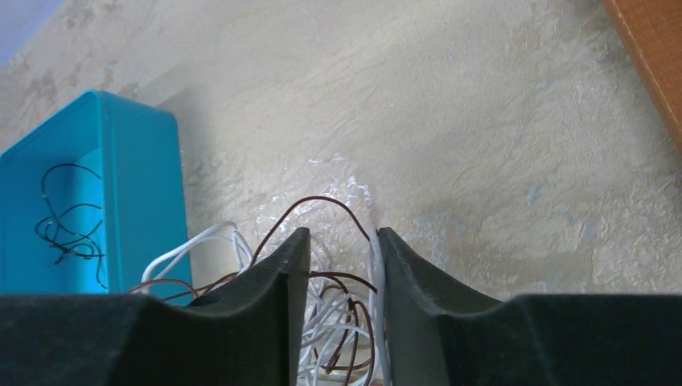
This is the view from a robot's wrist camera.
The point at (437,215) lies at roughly 18.5 centimeters from the camera.
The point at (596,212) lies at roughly 15.2 centimeters from the camera.
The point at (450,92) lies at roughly 18.7 centimeters from the camera.
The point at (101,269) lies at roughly 32.5 centimeters from the camera.
